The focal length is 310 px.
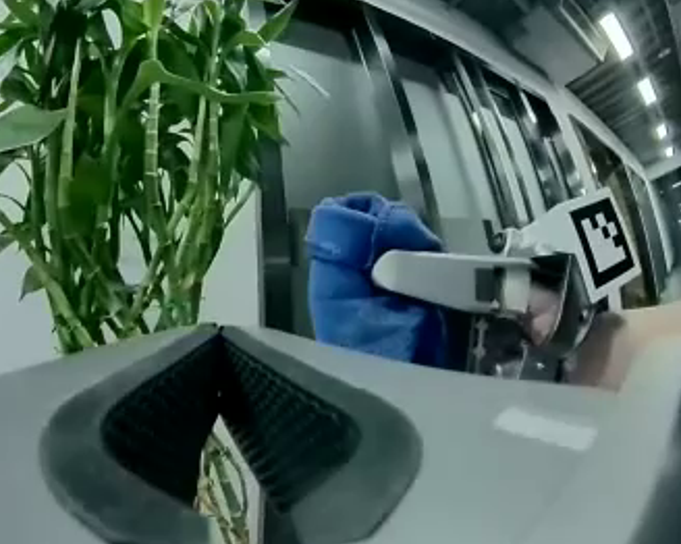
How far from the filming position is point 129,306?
1.000 ft

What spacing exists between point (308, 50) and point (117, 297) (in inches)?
55.63

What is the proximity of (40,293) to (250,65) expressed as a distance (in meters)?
0.701

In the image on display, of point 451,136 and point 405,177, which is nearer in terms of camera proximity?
point 405,177

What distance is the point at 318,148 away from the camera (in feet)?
3.779

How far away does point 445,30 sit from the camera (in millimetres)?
1918

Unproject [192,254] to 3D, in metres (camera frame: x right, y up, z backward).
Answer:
(-0.184, 0.016, -0.372)

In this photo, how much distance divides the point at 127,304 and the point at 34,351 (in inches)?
20.57

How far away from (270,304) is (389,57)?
129.6 cm

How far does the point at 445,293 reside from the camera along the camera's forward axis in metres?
0.203

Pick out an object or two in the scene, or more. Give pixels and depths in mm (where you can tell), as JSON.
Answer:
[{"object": "plant", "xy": [102, 148]}, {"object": "cloth", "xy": [351, 293], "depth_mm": 215}]

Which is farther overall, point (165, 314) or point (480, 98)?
point (480, 98)

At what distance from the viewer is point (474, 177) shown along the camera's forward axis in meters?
1.747

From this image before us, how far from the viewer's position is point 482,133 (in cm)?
181.8

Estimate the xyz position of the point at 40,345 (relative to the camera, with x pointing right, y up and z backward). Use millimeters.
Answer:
(-648, -230, -525)

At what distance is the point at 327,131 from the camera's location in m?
1.191

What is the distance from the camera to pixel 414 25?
1570 mm

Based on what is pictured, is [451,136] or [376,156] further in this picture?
[451,136]
